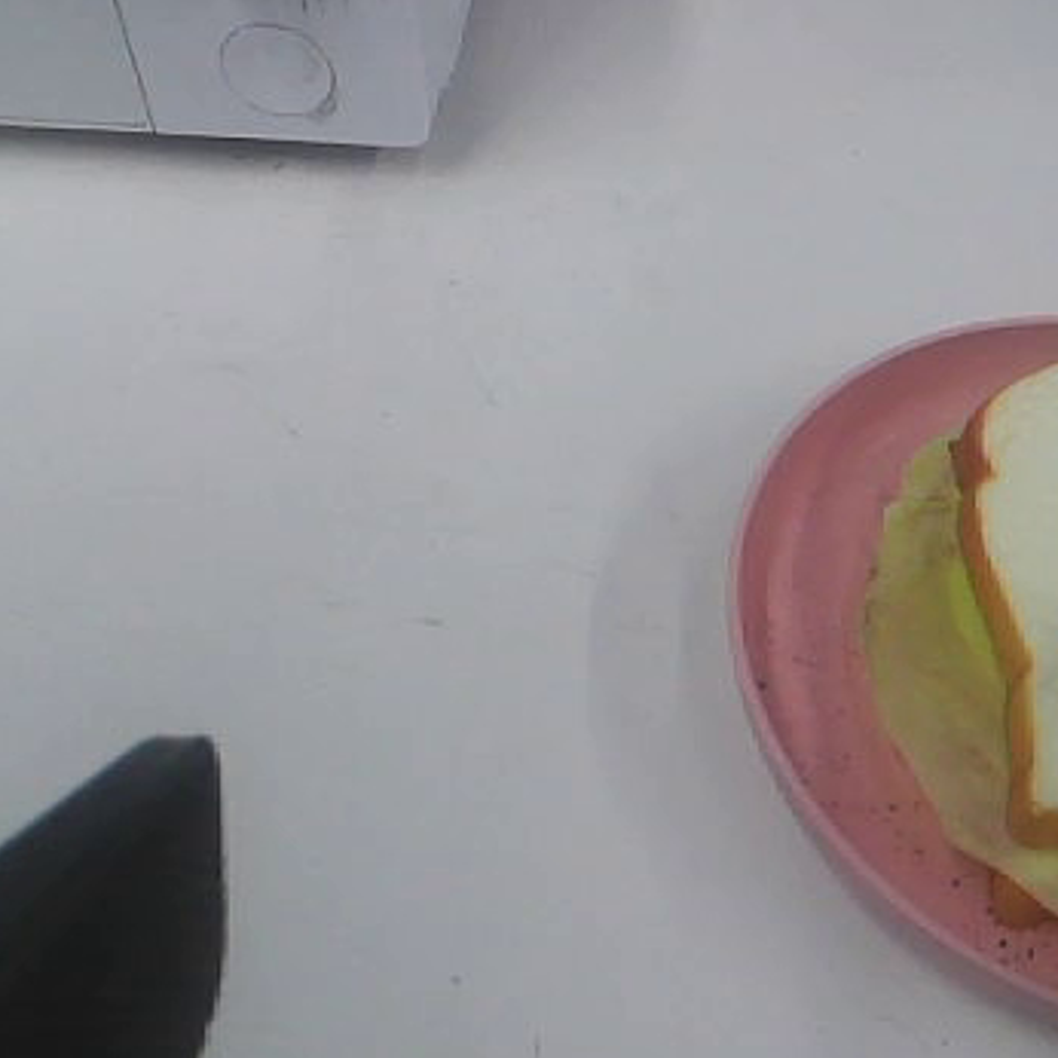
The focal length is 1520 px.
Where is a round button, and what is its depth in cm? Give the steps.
Position in the image: (279, 71)
Edges: (221, 70), (331, 70)
Size in pixels = 331 - 221 = 110 px
Physical size: about 3.6 cm
Distance = focal length * physical size / size in pixels = 1520 * 3.6 / 110 = 49.7 cm
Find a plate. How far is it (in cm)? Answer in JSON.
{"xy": [802, 561], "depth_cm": 41.9}
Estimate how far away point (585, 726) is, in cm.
40.0
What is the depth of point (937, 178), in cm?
54.2
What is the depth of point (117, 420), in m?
0.46
